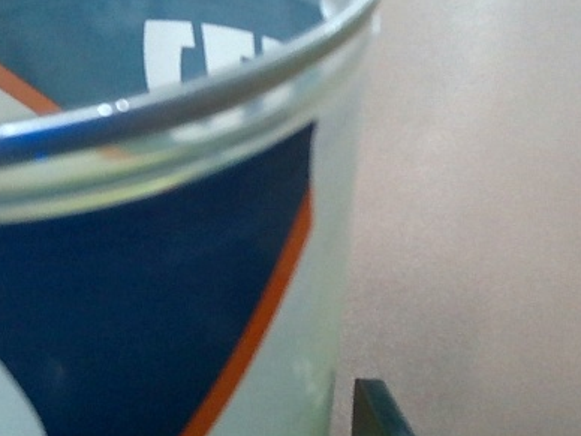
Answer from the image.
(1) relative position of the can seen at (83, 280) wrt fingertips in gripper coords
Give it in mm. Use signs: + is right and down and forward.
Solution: (-10, -56, -75)
